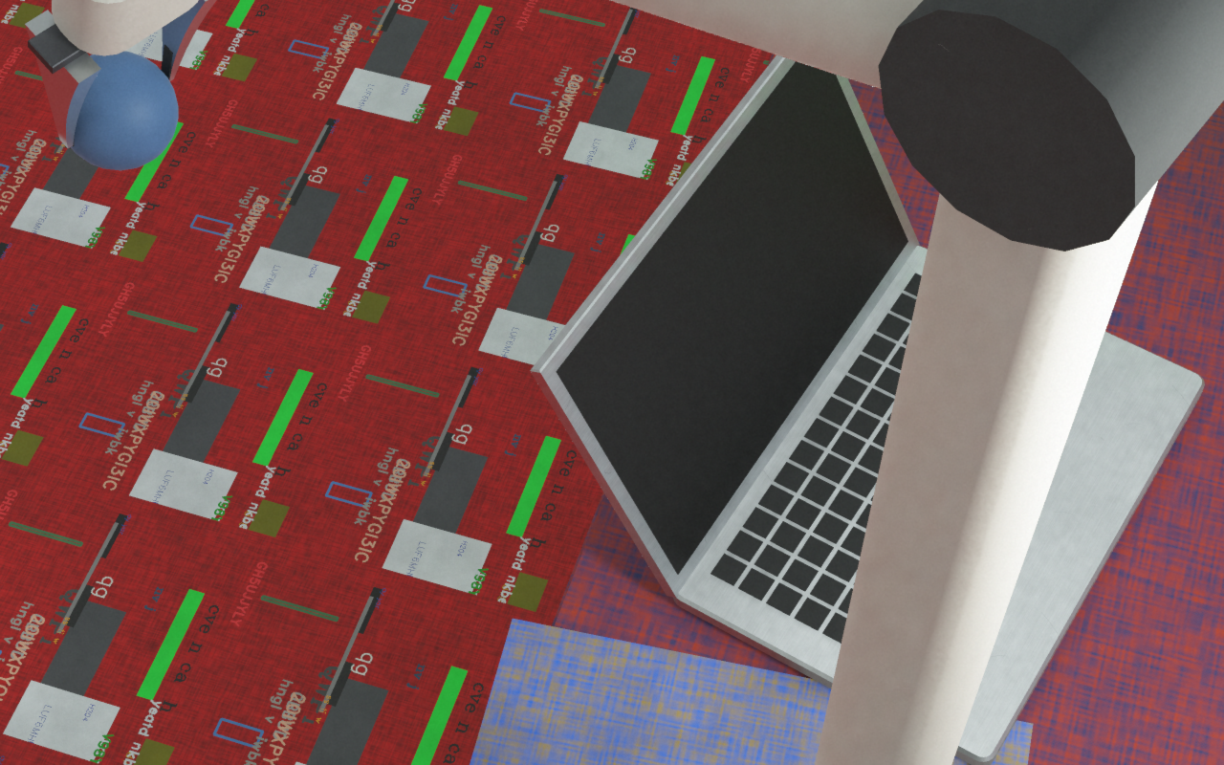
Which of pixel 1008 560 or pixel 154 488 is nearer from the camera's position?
pixel 1008 560

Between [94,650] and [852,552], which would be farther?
[94,650]

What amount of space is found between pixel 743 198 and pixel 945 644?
0.513m

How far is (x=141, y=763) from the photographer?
2.088 m

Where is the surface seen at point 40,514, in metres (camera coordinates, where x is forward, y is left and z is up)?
(2.249, 0.600, -0.139)

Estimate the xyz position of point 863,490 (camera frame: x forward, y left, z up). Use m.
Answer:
(1.308, -0.153, -0.066)

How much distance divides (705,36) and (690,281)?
56.10 inches

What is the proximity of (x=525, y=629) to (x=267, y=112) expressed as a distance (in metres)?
1.418

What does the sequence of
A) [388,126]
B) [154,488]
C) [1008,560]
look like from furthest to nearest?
[388,126], [154,488], [1008,560]

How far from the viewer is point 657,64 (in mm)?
2594

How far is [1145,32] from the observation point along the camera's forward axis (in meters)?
0.525

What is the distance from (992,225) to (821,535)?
2.380 ft

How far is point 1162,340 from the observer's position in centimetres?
138.6

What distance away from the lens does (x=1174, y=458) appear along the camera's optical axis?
52.57 inches

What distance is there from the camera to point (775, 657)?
1255mm

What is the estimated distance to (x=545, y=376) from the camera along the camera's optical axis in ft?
3.808

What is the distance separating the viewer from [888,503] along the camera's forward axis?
2.460ft
